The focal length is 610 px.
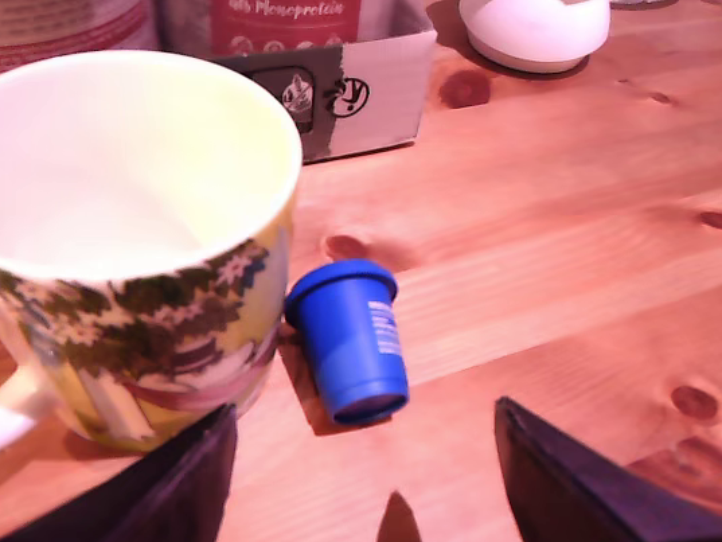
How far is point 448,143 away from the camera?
0.957 ft

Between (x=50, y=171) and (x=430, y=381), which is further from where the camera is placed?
(x=430, y=381)

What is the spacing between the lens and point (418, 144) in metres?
0.288

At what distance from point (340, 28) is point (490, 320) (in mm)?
120

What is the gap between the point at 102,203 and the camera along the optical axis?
0.595 feet

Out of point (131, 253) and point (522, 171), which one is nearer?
point (131, 253)

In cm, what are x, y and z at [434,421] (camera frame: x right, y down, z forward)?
(2.3, 4.6, 18.7)

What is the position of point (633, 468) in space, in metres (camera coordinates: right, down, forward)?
(0.081, 0.059, 0.185)

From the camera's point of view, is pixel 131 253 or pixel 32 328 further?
pixel 131 253

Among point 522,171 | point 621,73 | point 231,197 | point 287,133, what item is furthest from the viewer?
point 621,73

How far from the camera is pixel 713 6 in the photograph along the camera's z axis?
44.6 centimetres

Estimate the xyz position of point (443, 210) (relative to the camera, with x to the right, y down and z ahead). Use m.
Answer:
(0.034, -0.025, 0.257)

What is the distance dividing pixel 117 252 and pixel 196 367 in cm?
7.2

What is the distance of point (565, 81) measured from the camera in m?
0.346

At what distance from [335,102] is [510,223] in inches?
3.43

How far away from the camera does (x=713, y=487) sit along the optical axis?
0.603 feet

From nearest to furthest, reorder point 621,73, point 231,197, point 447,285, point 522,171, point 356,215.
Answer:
1. point 231,197
2. point 447,285
3. point 356,215
4. point 522,171
5. point 621,73

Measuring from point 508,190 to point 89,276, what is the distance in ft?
0.664

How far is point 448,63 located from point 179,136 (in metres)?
0.212

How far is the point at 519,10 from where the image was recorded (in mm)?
324

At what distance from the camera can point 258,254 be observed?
5.08 inches

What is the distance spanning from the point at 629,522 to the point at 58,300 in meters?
0.100

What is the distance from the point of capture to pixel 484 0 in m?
0.335
